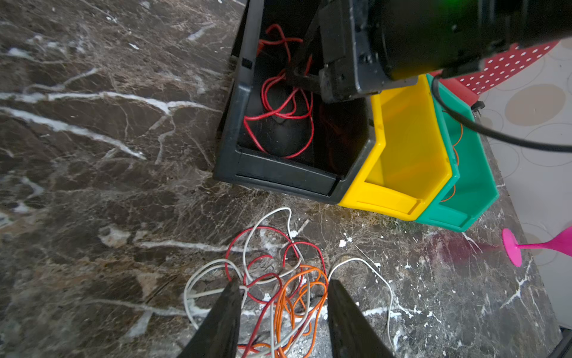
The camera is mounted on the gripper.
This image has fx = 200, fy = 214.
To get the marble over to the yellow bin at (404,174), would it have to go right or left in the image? right
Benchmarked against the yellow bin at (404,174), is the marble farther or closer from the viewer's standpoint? closer
